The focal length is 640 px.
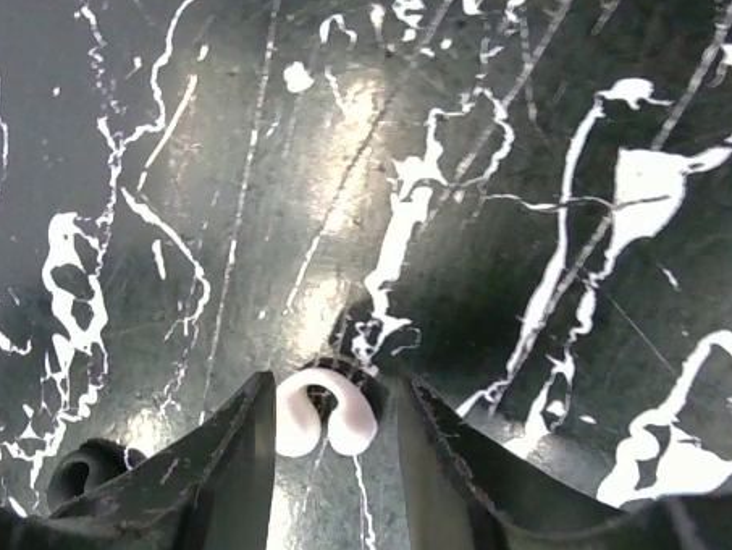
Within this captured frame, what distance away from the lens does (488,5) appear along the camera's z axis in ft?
0.43

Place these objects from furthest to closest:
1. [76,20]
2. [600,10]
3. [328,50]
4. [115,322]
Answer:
1. [115,322]
2. [76,20]
3. [328,50]
4. [600,10]

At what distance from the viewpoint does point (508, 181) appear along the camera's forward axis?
0.14 meters

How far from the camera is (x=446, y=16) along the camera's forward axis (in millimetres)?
134

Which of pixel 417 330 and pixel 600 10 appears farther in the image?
pixel 417 330

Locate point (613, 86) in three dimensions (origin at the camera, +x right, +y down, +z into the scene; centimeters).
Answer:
(4.8, -3.7, 12.7)

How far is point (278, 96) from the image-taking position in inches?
5.98

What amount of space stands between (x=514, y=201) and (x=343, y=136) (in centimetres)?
4.2

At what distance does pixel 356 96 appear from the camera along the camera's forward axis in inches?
5.72

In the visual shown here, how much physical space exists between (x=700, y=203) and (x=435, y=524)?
3.28 inches

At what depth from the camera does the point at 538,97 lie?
13.2 cm

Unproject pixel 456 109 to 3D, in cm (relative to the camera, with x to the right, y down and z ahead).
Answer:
(1.9, -3.5, 13.8)

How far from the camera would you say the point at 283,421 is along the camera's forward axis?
0.542 feet

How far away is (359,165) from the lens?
0.15 metres

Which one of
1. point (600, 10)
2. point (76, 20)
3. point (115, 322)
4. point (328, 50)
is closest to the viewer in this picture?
point (600, 10)

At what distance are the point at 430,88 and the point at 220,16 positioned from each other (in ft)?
0.18

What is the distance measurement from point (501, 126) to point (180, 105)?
0.267 feet

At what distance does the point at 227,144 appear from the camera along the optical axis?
16.0cm

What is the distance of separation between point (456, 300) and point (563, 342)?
0.03m

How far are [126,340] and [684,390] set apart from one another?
150mm

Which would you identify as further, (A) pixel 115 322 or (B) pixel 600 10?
(A) pixel 115 322

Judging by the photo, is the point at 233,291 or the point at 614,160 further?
the point at 233,291

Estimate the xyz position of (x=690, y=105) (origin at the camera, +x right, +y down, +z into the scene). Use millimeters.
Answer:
(61, -32, 123)
